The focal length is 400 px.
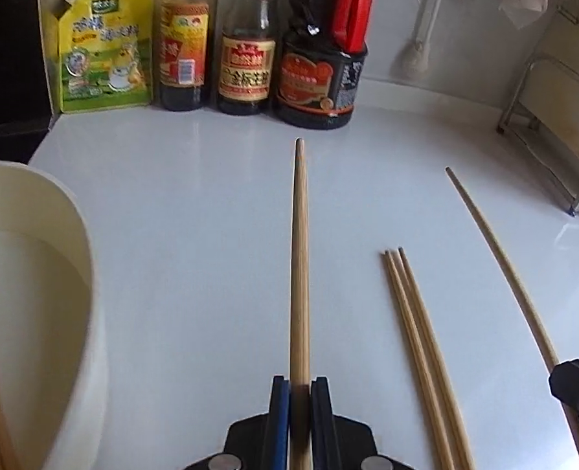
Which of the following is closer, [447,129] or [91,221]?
[91,221]

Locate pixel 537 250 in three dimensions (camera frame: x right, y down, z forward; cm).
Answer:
(26.7, 0.9, 36.9)

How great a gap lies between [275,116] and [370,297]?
287 mm

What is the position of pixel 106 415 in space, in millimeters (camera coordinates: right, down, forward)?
(-107, 100, 193)

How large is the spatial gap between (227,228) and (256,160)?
10.9 centimetres

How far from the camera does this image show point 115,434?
0.610 feet

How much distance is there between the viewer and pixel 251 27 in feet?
1.34

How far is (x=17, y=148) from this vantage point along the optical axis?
385mm

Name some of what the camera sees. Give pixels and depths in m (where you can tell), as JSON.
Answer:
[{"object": "white oval container", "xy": [86, 269]}, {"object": "yellow pouch", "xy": [102, 48], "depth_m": 0.425}, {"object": "metal rack", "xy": [565, 140], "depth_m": 0.456}, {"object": "white counter", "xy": [202, 218], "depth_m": 0.326}, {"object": "wooden chopstick", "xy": [300, 256]}]

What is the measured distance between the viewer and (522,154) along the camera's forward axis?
1.802ft

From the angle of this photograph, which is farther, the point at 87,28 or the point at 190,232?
the point at 87,28

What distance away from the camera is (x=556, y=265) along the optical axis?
14.03 inches

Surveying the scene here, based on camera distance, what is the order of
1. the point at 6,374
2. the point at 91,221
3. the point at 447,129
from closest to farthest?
the point at 6,374
the point at 91,221
the point at 447,129

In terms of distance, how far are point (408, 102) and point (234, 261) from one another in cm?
40.8

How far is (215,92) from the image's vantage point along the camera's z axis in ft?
1.59

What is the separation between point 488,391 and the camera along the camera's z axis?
23.8 cm

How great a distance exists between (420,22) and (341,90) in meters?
0.19

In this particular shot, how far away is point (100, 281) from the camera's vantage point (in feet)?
0.53
